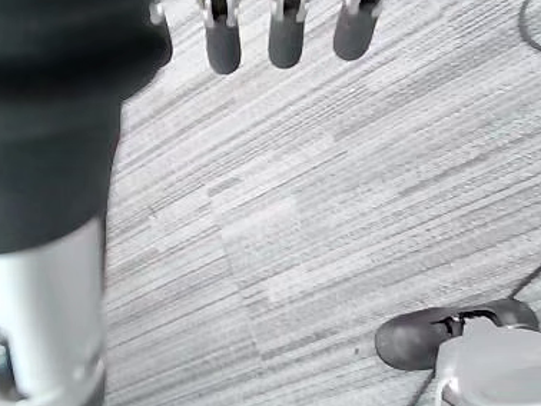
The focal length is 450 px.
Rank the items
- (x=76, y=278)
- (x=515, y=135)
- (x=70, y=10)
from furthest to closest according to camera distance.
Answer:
(x=515, y=135), (x=76, y=278), (x=70, y=10)

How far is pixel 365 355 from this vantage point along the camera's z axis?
25.11 inches

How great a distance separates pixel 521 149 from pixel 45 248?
2.093 ft

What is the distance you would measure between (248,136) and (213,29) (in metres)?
0.61

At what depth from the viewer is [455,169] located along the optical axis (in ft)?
2.06

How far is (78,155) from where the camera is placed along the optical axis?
6.4 centimetres

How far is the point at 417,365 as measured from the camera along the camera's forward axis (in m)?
0.58

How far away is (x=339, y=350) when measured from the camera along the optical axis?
0.65 meters

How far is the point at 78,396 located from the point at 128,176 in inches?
32.52

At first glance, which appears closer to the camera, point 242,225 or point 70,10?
point 70,10

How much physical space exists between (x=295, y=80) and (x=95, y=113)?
0.71m

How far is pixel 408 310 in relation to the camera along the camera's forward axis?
626mm

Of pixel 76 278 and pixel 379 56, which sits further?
pixel 379 56

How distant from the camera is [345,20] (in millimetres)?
166

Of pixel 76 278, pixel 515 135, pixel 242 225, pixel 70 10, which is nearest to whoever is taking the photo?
pixel 70 10

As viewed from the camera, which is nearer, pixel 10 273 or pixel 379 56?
pixel 10 273

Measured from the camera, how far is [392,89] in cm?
67.9

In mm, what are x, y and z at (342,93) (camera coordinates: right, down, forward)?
(108, -168, 709)

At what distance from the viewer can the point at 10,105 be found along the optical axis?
2.04 inches

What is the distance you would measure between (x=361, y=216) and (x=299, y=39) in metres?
0.50

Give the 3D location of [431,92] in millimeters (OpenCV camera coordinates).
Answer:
(216, -153, 656)

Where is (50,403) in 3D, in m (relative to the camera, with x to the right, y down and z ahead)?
(-0.045, 0.041, 0.088)

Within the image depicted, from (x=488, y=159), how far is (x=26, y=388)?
0.63 meters
